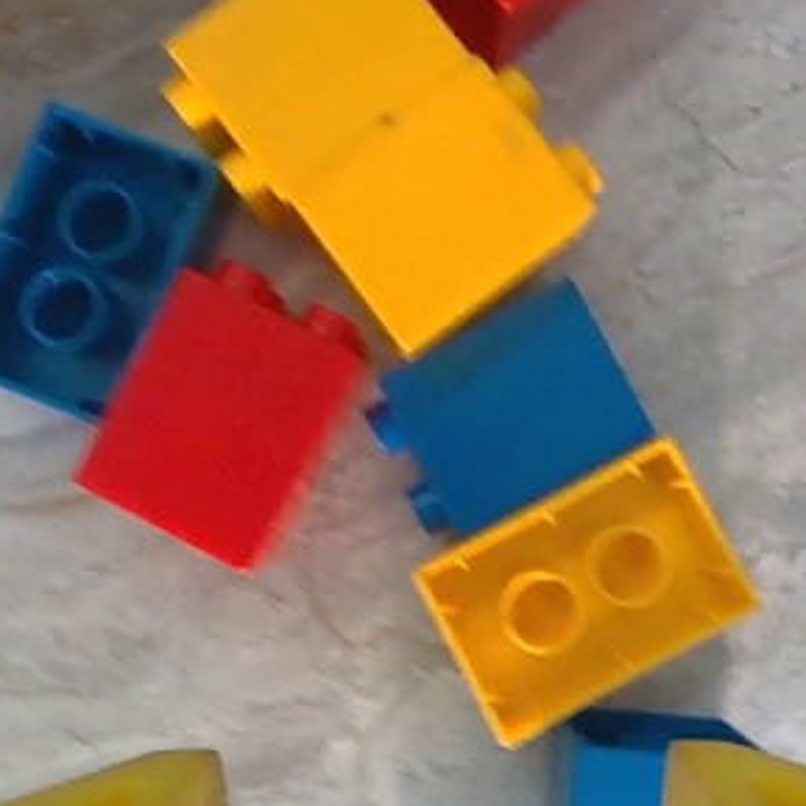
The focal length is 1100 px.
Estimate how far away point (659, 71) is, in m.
0.207
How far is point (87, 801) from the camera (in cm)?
7.9
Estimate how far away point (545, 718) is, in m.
0.175
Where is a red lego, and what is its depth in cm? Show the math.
Location: (232, 394)
Endpoints: (134, 361), (317, 457)
Apparent size = √((317 − 134)² + (457 − 361)²) = 207 px
Real size ≈ 3.2 cm
Distance from the camera = focal length × real size / apparent size = 1100 × 3.2 / 207 = 17.0 cm
